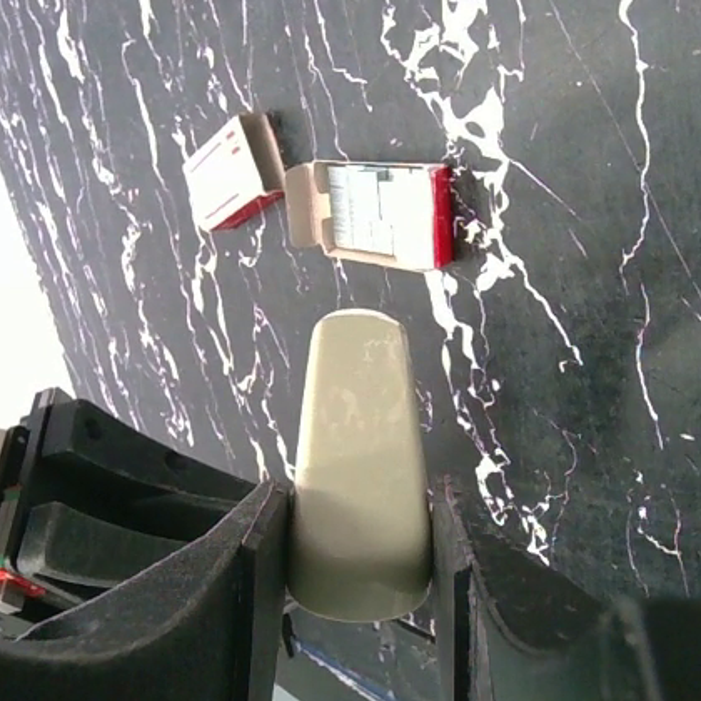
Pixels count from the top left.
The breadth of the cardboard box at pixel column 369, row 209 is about 4.0 centimetres.
